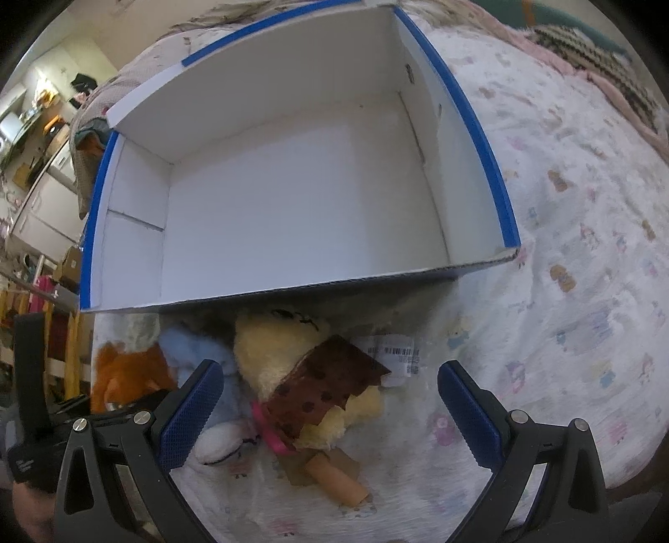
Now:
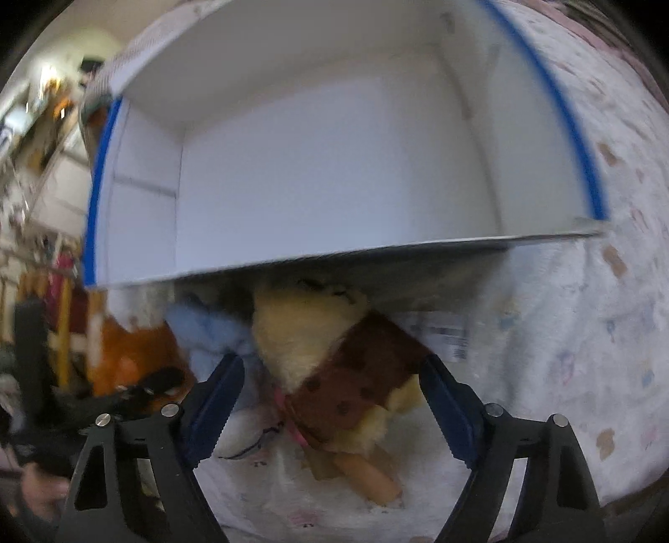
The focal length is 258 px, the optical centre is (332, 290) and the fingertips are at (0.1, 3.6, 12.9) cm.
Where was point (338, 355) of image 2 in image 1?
[303, 368]
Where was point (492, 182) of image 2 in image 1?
[442, 220]
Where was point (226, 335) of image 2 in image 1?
[211, 357]
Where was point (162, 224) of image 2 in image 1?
[150, 256]
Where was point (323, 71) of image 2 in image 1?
[301, 118]
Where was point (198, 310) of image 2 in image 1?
[188, 335]
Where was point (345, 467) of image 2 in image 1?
[317, 474]
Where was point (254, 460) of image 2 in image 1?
[235, 472]
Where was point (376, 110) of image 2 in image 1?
[344, 157]
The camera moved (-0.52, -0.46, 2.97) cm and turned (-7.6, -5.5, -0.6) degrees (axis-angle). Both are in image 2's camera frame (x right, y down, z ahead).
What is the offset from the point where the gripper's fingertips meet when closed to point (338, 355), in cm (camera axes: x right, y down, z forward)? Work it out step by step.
Match in image 1: (303, 368)
Lens distortion: small
Without the rotation = (303, 368) rotated by (7.6, 5.5, 0.6) degrees = (328, 331)
Shift in y = 331 - 355 = -24 px
Pixels from centre = 331 - 290 = 41 px
Depth = (focal length × move down - pixels from centre × move ahead) / shift = (258 × (-0.46) - 41 × 2.97) / (-24) = (-118.68 - 121.77) / (-24) = -240.45 / (-24) = 10.0 cm
Right of the camera = (x - centre x) × depth / focal length = (338 - 332) × 10.0 / 258 = 0.2 cm
Down from the camera = (y - centre y) × depth / focal length = (355 - 290) × 10.0 / 258 = 2.5 cm
From the fingertips = (right, down, depth) - fingertips = (0.2, 2.5, 10.0) - (0.1, 3.6, 12.9) = (0.1, -1.1, -2.9) cm
Is that point where the fingertips would close? maybe
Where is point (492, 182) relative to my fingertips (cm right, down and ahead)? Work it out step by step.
Match in image 1: (442, 220)
Lens distortion: too large to triangulate
Depth by eye ≈ 15.2 cm
Right of the camera ≈ 11.8 cm
Down from the camera ≈ -8.0 cm
From the fingertips = (right, down, depth) - fingertips = (11.8, -8.0, 15.2) - (0.1, 3.6, 12.9) = (11.7, -11.6, 2.3) cm
Is that point where the fingertips would close? no
